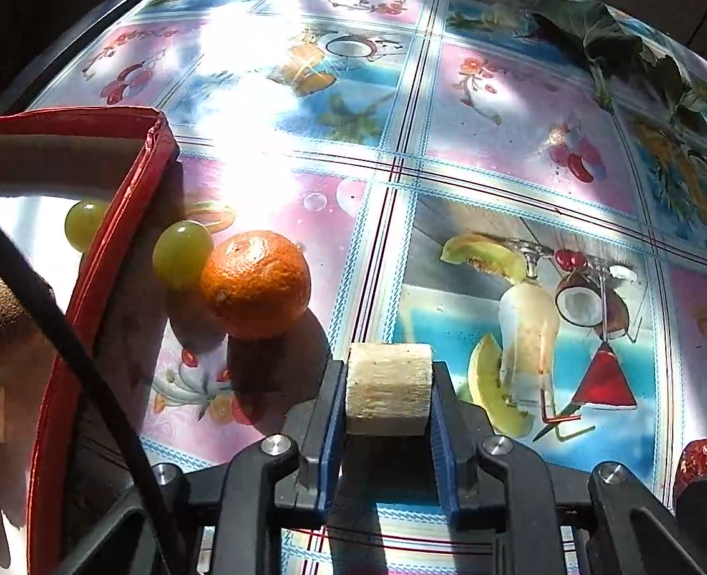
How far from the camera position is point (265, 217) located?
6.22 inches

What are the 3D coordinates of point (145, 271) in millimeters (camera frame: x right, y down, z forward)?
(-88, -6, 145)

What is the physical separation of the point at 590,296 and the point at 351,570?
14.6 cm

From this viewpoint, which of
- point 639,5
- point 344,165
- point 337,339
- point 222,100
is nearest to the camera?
point 337,339

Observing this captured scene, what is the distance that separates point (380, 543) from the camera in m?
0.107

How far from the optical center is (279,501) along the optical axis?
0.070 meters

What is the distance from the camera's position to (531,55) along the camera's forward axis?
0.233 meters

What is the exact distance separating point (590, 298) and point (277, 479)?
0.145 m

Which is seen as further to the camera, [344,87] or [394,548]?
[344,87]

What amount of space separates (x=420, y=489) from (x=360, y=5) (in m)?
0.323

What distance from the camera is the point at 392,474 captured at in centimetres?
11.7

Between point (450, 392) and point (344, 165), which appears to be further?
point (344, 165)

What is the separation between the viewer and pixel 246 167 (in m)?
0.170

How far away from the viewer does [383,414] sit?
0.342 feet

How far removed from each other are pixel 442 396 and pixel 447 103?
167 mm

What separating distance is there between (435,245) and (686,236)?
6.63 inches

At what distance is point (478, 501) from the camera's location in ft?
0.216

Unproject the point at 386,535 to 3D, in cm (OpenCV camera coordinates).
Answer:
(0.9, 8.2, 10.8)

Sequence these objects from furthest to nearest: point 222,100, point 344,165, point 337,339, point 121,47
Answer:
point 121,47
point 222,100
point 344,165
point 337,339

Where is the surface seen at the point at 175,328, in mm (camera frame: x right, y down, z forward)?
(-69, 16, 136)

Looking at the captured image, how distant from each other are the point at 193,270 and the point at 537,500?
0.125m

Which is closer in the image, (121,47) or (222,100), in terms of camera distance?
(222,100)

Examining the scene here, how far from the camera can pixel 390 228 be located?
0.515ft
